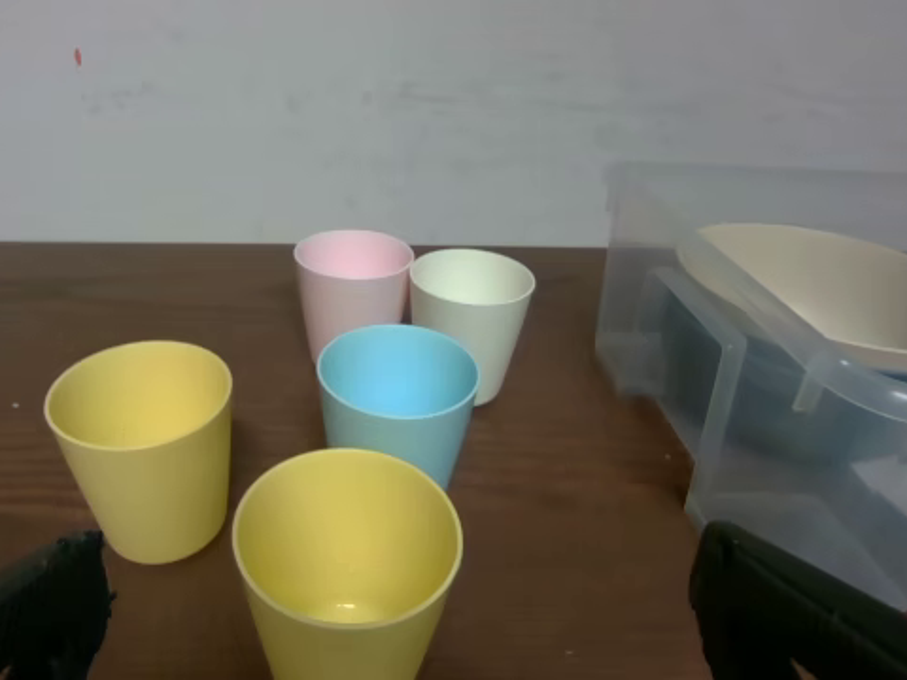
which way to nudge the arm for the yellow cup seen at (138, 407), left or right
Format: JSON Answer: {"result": "left"}
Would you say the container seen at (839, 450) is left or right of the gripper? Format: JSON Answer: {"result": "right"}
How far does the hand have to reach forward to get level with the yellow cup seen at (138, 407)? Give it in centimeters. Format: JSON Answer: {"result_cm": 17.8}
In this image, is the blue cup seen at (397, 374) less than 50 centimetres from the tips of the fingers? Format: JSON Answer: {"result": true}
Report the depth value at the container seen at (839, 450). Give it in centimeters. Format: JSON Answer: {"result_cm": 23.7}
